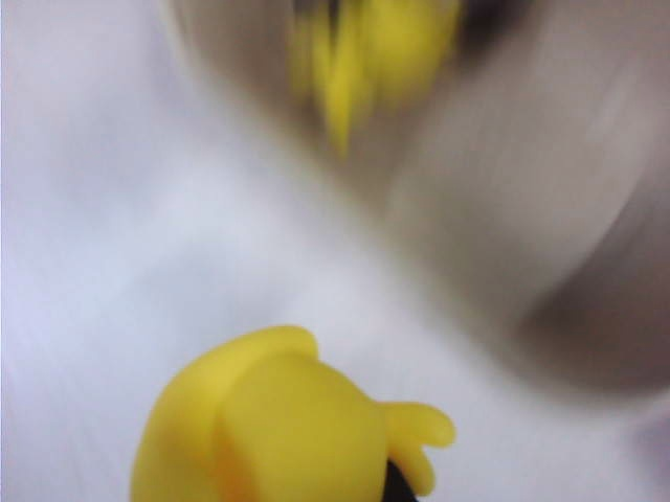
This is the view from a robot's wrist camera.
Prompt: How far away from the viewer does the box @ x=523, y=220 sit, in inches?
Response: 7 in

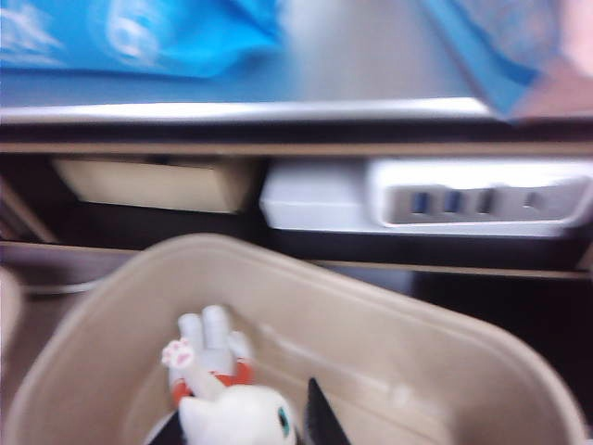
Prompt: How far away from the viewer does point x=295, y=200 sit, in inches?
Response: 8 in

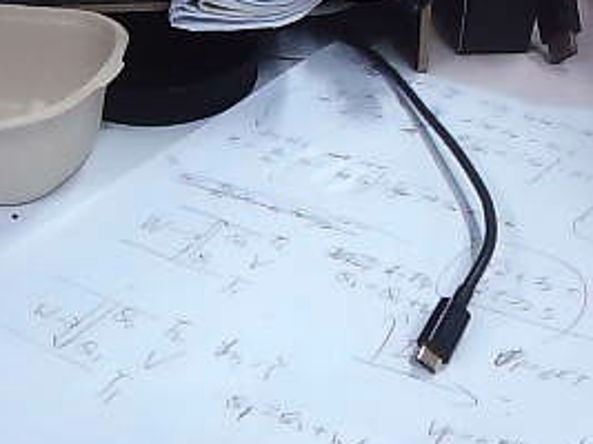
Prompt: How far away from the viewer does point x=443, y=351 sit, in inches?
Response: 13 in

